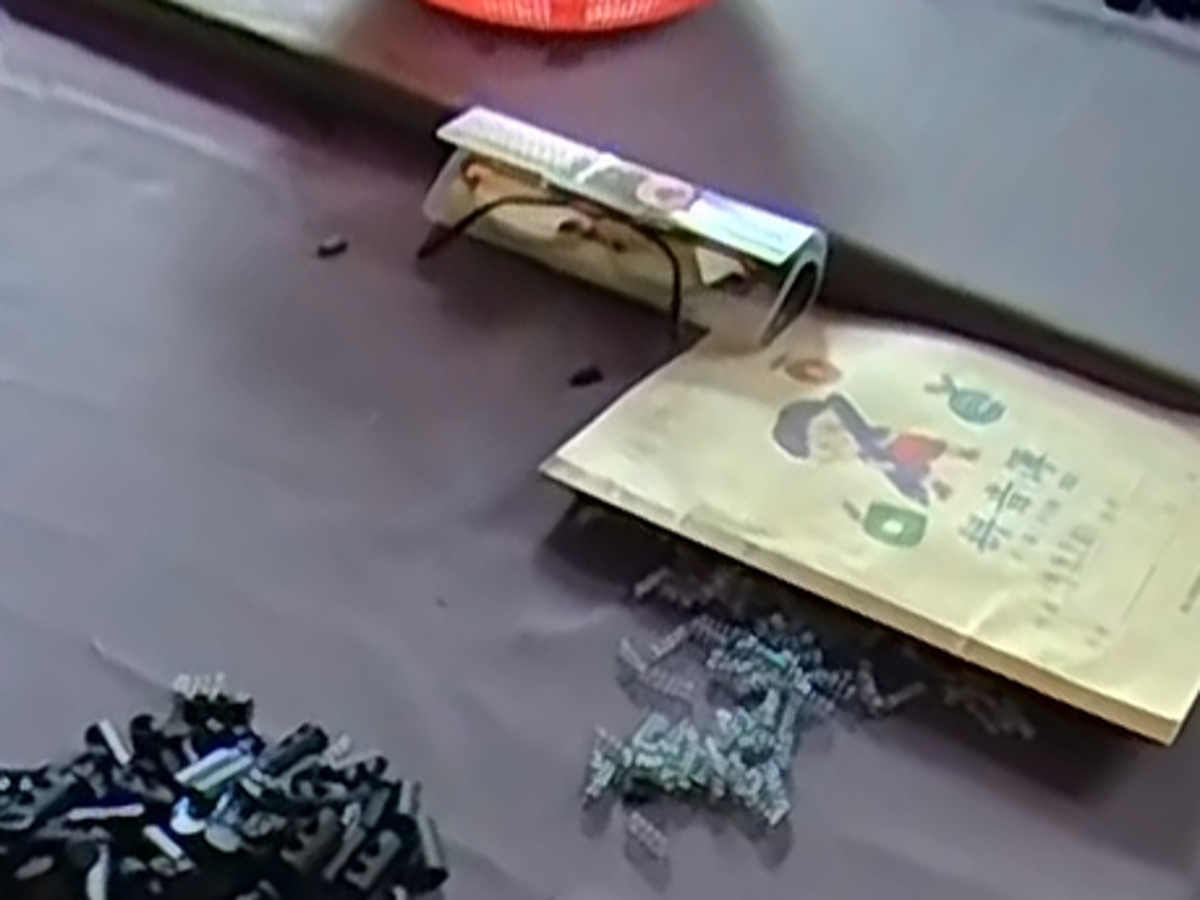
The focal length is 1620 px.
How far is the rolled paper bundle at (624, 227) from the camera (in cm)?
59.0
